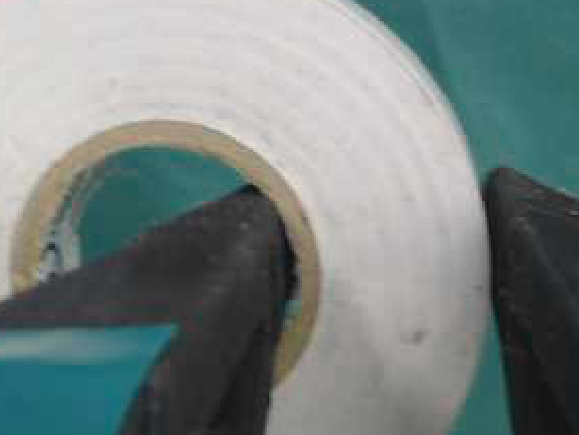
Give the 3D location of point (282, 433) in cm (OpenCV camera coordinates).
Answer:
(-0.1, 2.5, 15.5)

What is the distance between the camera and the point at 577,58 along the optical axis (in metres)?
0.234

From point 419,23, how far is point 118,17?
9.8 centimetres

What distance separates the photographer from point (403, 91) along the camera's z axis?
14.8 centimetres

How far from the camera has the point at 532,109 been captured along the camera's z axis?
0.235 metres

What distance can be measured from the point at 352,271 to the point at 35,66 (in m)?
0.043

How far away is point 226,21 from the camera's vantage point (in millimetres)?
148

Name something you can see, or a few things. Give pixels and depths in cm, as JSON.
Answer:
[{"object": "white tape", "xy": [384, 169], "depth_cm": 14.9}]

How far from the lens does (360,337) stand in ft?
0.500

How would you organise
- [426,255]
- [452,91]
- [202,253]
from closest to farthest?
[202,253], [426,255], [452,91]

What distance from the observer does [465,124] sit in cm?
23.7

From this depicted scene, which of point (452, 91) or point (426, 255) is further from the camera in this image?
point (452, 91)

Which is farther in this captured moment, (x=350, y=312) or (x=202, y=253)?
(x=350, y=312)

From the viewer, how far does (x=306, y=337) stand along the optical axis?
153 mm

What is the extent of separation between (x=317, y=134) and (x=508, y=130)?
95 mm

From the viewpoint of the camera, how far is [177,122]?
15.0 centimetres

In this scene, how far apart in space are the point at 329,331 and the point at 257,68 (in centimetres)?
3.2

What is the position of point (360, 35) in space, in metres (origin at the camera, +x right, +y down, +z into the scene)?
(0.008, -0.021, 0.148)
